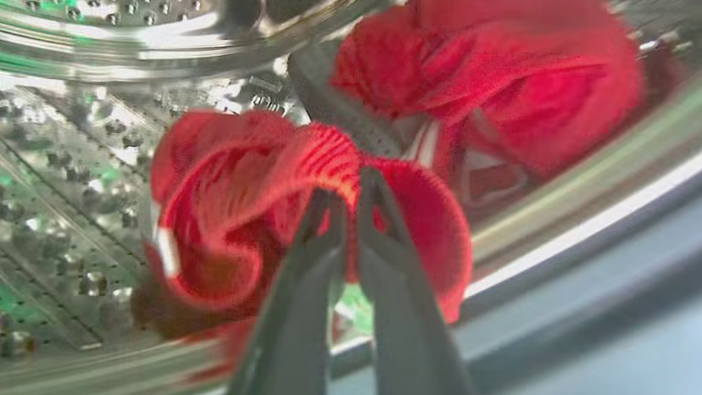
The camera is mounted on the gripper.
Pixel (660, 156) from pixel (687, 237), distance?
A) 15 mm
B) 33 mm
C) 3 mm
D) 7 mm
Answer: B) 33 mm
what's the real distance pixel (305, 2) to pixel (543, 250)
A) 323 mm
B) 224 mm
C) 155 mm
D) 468 mm
Answer: A) 323 mm
Checking: how far is pixel (687, 237) from my camera right now?
A) 128 mm
B) 212 mm
Answer: A) 128 mm
depth from camera for pixel (630, 236)
A) 237 mm
B) 403 mm
C) 139 mm
D) 82 mm
Answer: C) 139 mm
